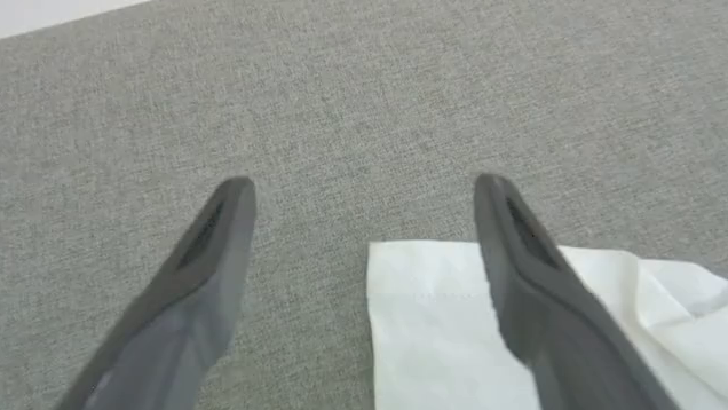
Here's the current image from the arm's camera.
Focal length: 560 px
Could you estimate how much farther pixel <718, 128> is from the camera than pixel <514, 401>? In millimetres, please. Roughly is fine. Digits only.
36
If I'm looking through this camera, how far away is pixel <639, 284>? In millimetres, please. Roughly is fine. Digits only.
177
Can you see whether pixel <689, 32> or pixel <598, 219> is farther from the camera?
pixel <689, 32>
I'd like the distance from the camera to pixel <630, 293>. In millimetres, please. Roughly is fine. Digits only.
175
Tell me if pixel <197, 76> is nearer to the camera than 300 mm. (yes/no)
Yes.
